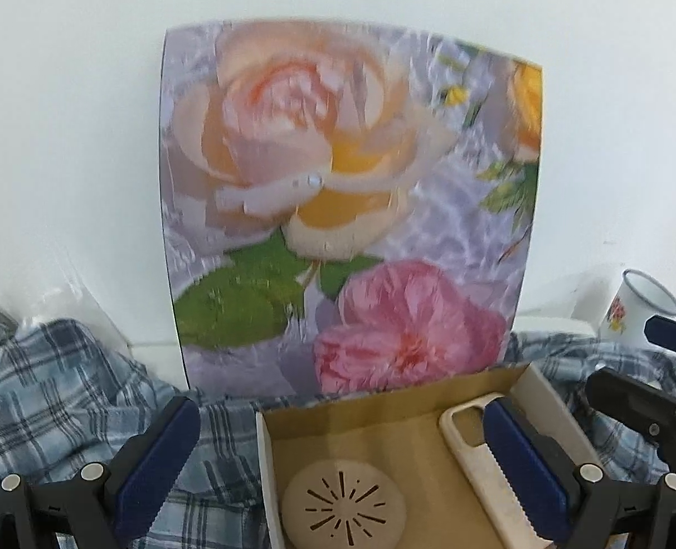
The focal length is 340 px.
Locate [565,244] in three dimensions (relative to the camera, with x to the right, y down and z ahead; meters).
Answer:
(0.290, -0.043, 0.369)

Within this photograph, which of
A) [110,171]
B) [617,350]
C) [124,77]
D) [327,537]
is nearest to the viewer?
[327,537]

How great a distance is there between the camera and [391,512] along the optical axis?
18.0 centimetres

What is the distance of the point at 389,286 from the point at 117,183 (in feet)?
0.78

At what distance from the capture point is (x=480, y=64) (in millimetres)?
214

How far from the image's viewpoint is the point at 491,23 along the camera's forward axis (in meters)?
0.22

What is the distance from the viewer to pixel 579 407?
253 millimetres

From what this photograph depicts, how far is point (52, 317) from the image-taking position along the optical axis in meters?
0.23

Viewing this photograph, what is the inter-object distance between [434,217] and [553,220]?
8.17 inches

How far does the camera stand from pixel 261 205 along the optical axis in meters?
0.23

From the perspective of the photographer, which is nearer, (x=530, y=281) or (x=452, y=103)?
(x=452, y=103)

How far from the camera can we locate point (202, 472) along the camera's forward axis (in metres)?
0.19

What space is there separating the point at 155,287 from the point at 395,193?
228 millimetres

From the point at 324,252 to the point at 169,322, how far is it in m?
0.18

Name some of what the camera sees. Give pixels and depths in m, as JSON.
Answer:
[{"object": "round slotted beige disc", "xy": [342, 514], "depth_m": 0.178}]

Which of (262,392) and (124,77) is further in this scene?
(262,392)

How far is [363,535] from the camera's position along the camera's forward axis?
0.17 metres

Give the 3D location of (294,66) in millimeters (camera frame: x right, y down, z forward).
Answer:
(-29, -141, 200)
